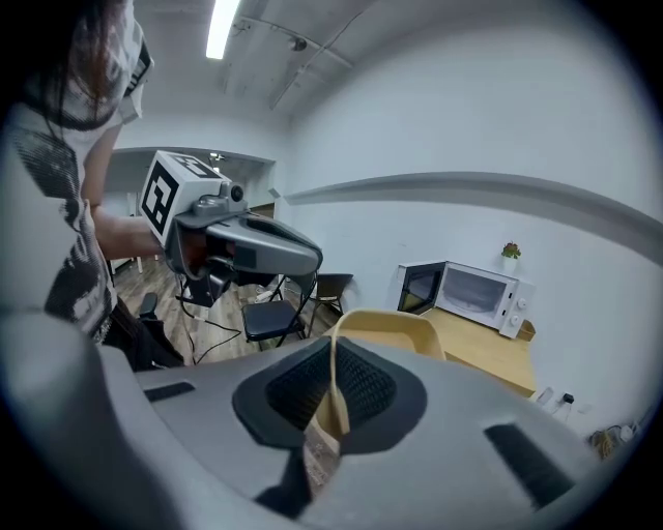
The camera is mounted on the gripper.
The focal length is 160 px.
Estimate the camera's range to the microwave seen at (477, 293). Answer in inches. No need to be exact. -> 29 in.
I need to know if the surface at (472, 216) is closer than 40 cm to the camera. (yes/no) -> No.
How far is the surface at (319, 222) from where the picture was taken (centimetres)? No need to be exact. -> 214 cm.
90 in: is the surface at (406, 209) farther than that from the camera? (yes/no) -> No.
